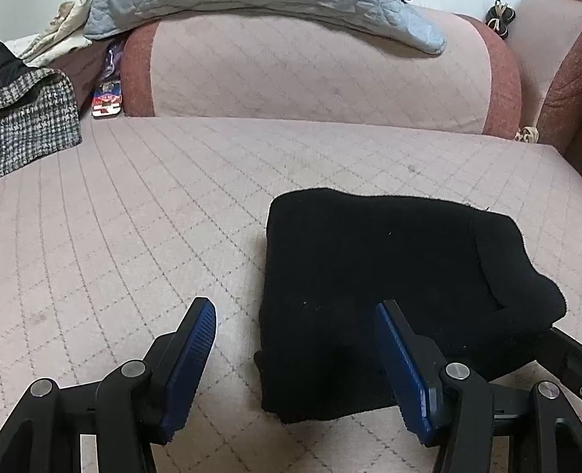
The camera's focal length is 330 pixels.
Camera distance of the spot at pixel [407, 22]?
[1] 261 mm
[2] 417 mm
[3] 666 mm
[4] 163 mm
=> 2
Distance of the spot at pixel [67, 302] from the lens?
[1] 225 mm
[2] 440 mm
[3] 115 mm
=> 1
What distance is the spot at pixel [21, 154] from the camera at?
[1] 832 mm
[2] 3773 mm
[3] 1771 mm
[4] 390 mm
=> 4
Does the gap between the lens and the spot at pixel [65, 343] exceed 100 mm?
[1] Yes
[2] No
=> 1
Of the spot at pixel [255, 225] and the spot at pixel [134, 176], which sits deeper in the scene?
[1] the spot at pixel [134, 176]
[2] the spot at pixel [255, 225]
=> 1
